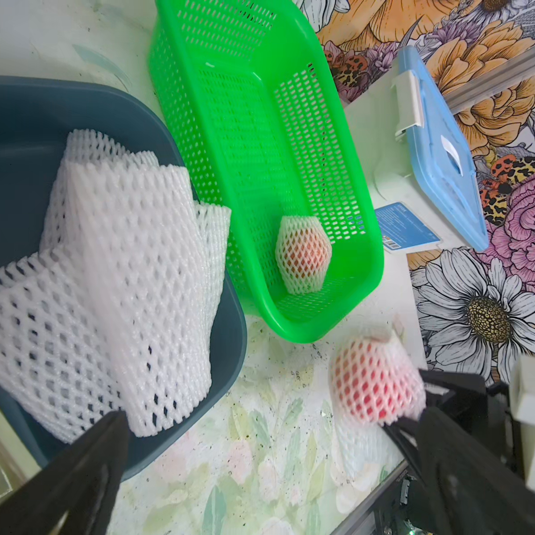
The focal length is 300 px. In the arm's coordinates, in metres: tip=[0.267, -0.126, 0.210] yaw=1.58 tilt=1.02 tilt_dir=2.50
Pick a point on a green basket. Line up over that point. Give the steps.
Green basket: pixel (245, 90)
Where the gripper would land: (144, 394)
Gap right in the image ≈ 0.148 m
Gap up in the image ≈ 0.366 m
Image right, in the arm's axes = (cos(yaw), sin(yaw)) = (cos(1.58), sin(1.58)) = (-0.009, 1.000)
Image up, in the arm's axes = (-sin(yaw), cos(yaw)) = (-1.000, -0.009)
Move = gap right · image right + gap up · image up = 0.148 · (-0.009, 1.000) + 0.366 · (-1.000, -0.009) = (-0.367, 0.145) m
New position = tip + move = (0.267, -0.126) + (-0.367, 0.145) = (-0.100, 0.019) m
Length of the move = √((-0.367)² + 0.145²) = 0.395 m
Lined up before the move (within 0.02 m)? 0.395 ≥ 0.02, so no
